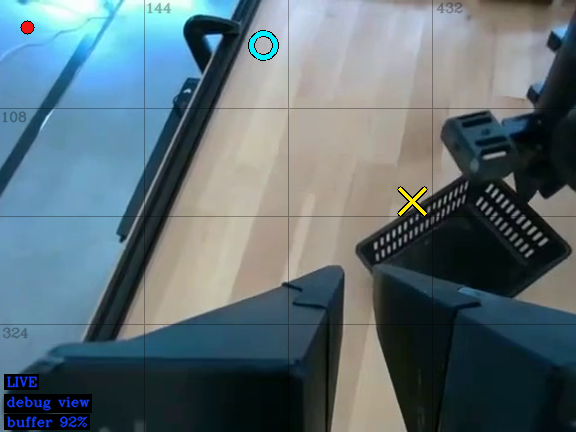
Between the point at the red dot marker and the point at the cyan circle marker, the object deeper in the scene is the point at the red dot marker.
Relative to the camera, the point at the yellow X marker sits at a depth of 16.7 inches.
